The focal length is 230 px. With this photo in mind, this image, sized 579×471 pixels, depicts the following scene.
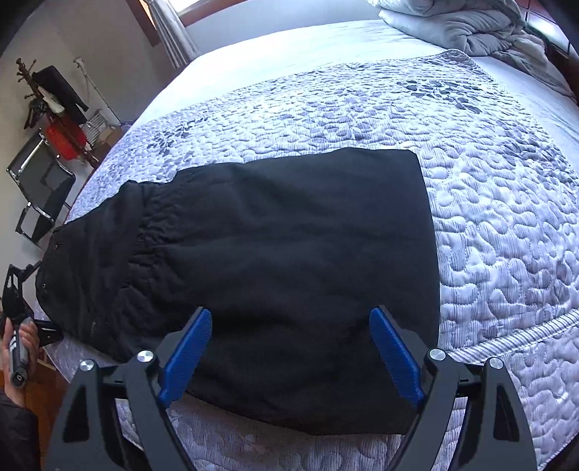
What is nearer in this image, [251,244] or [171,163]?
[251,244]

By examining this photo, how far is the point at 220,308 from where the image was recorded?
0.137 metres

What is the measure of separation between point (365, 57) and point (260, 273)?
64.3 cm

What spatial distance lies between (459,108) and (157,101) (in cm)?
113.8

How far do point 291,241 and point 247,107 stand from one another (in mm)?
397

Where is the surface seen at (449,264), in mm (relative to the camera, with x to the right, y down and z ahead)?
(134, 23, 156)

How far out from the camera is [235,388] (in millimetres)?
113

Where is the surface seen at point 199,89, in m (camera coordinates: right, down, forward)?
(-0.324, -0.528, 0.659)

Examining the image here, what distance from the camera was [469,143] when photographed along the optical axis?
208 millimetres

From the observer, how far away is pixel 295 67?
1.721 ft

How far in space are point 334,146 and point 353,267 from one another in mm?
191

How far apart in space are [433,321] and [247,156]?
0.298 metres

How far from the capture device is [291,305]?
0.127 m

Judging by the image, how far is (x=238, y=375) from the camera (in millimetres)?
115

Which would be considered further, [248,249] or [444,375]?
[248,249]

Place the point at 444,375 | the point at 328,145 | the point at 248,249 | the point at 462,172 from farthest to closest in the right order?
1. the point at 328,145
2. the point at 462,172
3. the point at 248,249
4. the point at 444,375

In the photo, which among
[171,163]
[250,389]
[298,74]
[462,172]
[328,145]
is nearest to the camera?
[250,389]

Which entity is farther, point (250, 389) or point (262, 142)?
point (262, 142)

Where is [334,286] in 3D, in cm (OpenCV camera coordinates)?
(2.6, 2.9, 12.9)

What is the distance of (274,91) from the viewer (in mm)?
446

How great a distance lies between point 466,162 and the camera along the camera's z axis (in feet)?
0.634

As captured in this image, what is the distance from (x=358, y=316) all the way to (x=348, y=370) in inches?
1.25

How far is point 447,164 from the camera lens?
20.0cm
